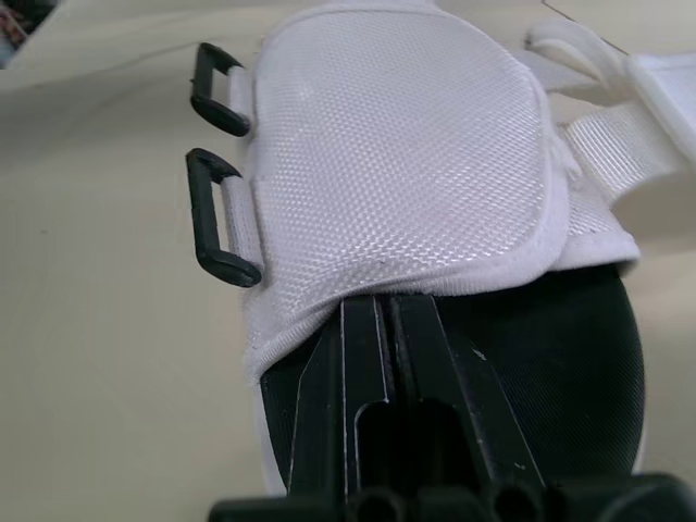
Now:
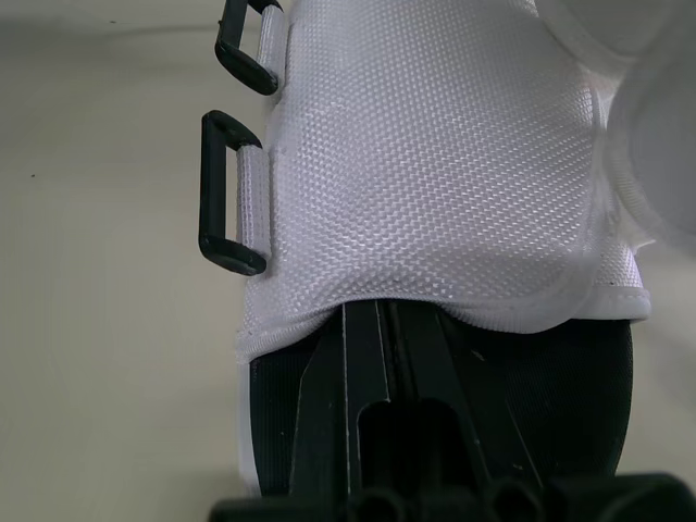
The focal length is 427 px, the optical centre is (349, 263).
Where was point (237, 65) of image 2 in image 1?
[212, 112]
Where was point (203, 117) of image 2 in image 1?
[187, 155]
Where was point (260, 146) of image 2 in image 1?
[241, 176]
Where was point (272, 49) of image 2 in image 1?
[240, 98]
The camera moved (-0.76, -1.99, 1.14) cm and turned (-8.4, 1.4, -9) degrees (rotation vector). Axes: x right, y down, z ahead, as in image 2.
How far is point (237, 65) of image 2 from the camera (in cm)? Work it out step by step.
In image 1: (212, 112)
Lens distortion: small
With the camera's turn undone = (212, 112) rotated by (8.4, -1.4, 9) degrees = (223, 13)
Shift in y = 13 - 65 = -52 px
Pixels from centre = 13 - 263 = -250 px
Depth = (focal length × move down - pixels from centre × move ahead) / shift = (427 × (-1.99) - (-250) × 1.14) / (-52) = (-849.73 - (-285)) / (-52) = -564.73 / (-52) = 10.9 cm
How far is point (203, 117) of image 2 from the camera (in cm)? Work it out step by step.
In image 1: (187, 155)
Lens distortion: small
With the camera's turn undone = (187, 155) rotated by (8.4, -1.4, 9) degrees = (191, 57)
Shift in y = 57 - 117 = -60 px
Pixels from centre = 57 - 263 = -206 px
Depth = (focal length × move down - pixels from centre × move ahead) / shift = (427 × (-1.99) - (-206) × 1.14) / (-60) = (-849.73 - (-234.84)) / (-60) = -614.89 / (-60) = 10.2 cm
